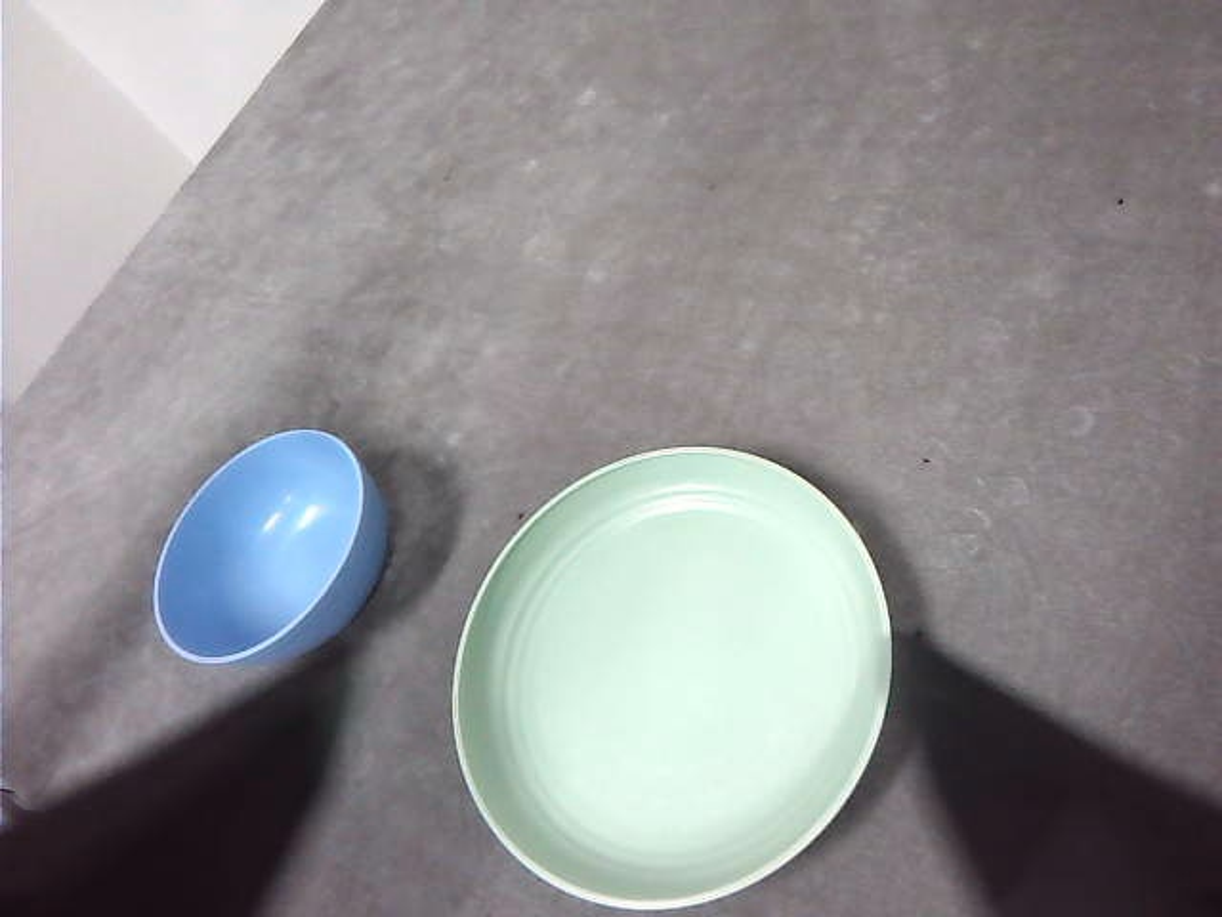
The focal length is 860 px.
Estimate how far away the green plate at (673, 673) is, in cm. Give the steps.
Physical span ~ 18.9 cm
Opposite edges: (483, 583), (860, 772)
Span in the image = sqrt((860 - 483)**2 + (772 - 583)**2) = 422 px
Distance = focal length * physical span / span in the image = 860 * 18.9 / 422 = 38.5 cm
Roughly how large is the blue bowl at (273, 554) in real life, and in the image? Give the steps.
Physical span ~ 12.9 cm
Opposite edges: (161, 630), (373, 483)
Span in the image = sqrt((373 - 161)**2 + (630 - 483)**2) = 258 px
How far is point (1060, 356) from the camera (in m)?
0.393
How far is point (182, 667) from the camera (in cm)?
51.3
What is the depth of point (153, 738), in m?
0.494
